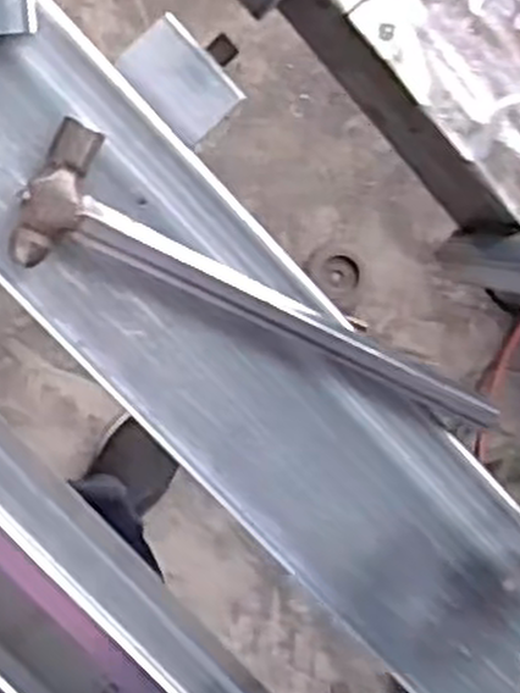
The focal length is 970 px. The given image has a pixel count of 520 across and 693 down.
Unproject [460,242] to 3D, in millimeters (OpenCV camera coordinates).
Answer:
(150, -79, 727)

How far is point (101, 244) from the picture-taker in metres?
0.602

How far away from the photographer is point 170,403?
0.642m

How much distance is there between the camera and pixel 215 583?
1409 millimetres

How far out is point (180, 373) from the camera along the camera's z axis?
0.639 meters

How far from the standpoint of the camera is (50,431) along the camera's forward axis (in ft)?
4.429

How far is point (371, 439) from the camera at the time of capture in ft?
2.198

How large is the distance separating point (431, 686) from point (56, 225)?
0.420 meters

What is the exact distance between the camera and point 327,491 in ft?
2.214

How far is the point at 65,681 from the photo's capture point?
0.614 metres

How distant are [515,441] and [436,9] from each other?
37.54 inches

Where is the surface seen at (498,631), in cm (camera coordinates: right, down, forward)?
(17.0, 20.2, 71.5)

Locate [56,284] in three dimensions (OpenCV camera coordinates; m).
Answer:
(-0.131, -0.040, 0.617)

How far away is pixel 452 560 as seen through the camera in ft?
2.308

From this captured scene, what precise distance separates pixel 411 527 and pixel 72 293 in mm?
288

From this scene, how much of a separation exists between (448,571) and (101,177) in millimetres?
368
